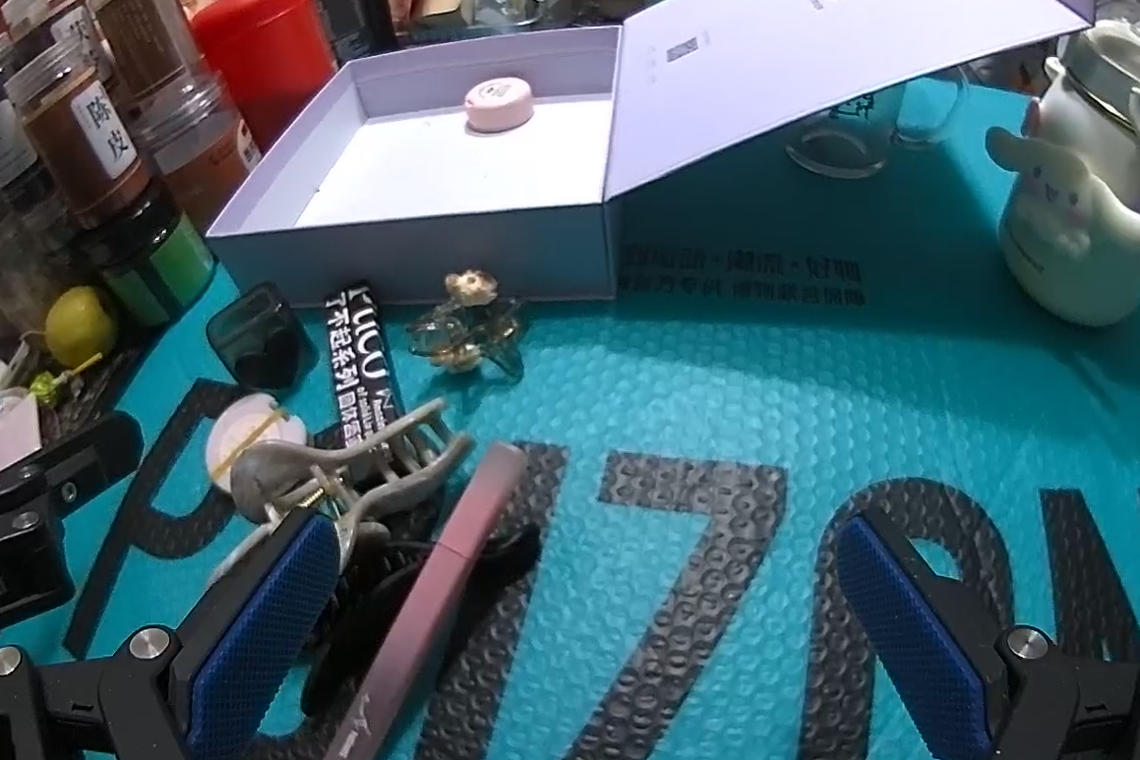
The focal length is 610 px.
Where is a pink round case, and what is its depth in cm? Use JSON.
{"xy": [499, 103], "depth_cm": 40.2}
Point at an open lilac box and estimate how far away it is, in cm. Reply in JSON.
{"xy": [405, 263], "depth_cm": 28.7}
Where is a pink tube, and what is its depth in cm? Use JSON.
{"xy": [435, 598], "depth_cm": 17.6}
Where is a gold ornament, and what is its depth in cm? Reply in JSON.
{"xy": [469, 327], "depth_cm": 25.6}
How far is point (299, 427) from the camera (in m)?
0.25
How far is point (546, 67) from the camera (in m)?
0.42
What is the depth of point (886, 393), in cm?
23.8
